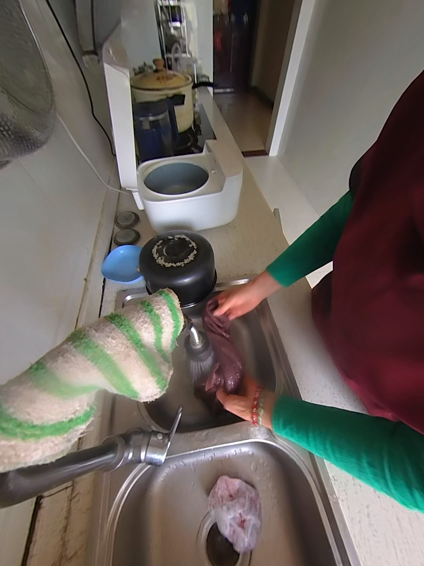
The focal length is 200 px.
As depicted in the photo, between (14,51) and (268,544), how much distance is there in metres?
0.856

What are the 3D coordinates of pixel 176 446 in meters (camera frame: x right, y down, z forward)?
(-0.067, 0.305, 0.369)

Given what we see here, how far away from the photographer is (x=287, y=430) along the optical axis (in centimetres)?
31.7

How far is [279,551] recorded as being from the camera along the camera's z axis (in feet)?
1.325

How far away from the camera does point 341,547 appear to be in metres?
0.295

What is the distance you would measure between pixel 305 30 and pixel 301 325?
237.5 centimetres

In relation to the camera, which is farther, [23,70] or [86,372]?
[23,70]

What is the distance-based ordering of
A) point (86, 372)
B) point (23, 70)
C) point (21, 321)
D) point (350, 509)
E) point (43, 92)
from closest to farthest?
point (86, 372) < point (23, 70) < point (43, 92) < point (350, 509) < point (21, 321)

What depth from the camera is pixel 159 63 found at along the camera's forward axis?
2.677 ft

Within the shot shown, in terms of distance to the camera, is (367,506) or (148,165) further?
(148,165)

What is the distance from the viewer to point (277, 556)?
15.82 inches

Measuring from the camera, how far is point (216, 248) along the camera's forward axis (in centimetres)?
62.9

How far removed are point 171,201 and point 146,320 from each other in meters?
0.454

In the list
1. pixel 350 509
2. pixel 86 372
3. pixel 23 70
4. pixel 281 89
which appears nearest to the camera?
pixel 86 372

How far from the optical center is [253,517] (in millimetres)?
401

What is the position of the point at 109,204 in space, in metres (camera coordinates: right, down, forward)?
(-0.360, -0.275, 0.694)

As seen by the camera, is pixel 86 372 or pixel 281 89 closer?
pixel 86 372

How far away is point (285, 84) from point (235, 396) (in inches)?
98.29

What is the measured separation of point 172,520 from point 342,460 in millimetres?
417

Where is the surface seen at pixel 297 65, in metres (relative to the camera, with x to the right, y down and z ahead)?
(0.734, -1.874, 1.704)

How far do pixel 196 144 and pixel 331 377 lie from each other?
4.975 ft

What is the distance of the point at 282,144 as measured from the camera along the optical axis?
2.318 metres

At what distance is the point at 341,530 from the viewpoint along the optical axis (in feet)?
0.992
